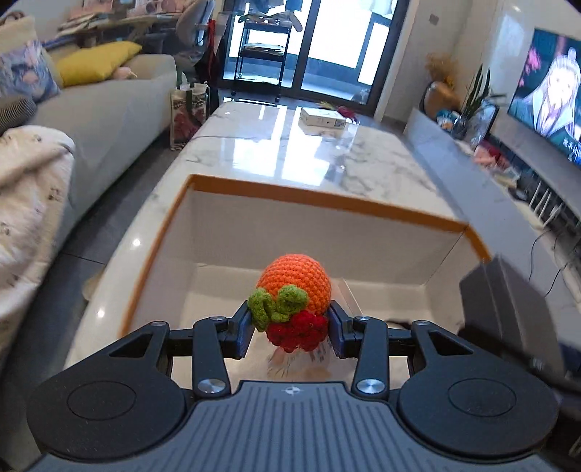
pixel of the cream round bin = Not in view.
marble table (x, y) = x=291, y=145
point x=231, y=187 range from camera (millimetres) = 222
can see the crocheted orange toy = Yes.
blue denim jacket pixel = Blue denim jacket not visible.
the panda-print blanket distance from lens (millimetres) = No panda-print blanket visible.
